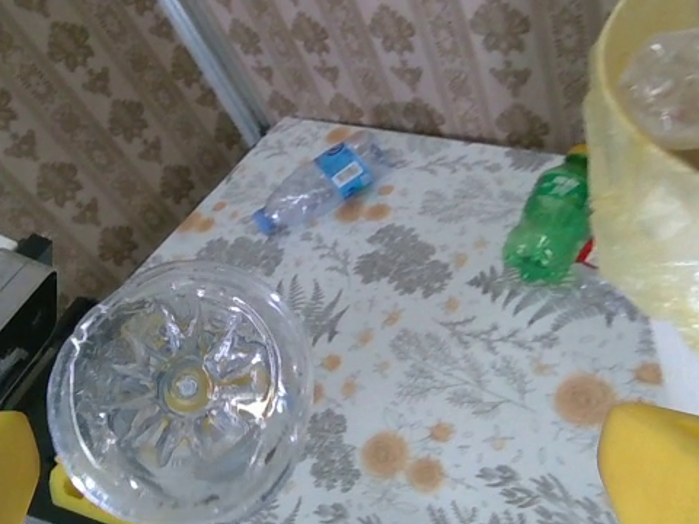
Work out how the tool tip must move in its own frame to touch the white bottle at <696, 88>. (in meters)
right by 0.175 metres, up by 0.018 metres, forward by 0.186 metres

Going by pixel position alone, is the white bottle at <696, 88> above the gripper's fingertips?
yes

